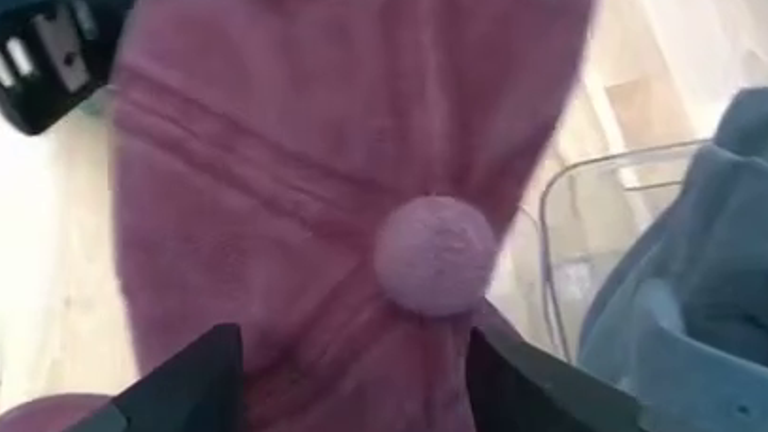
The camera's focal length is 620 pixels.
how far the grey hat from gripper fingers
19.5 cm
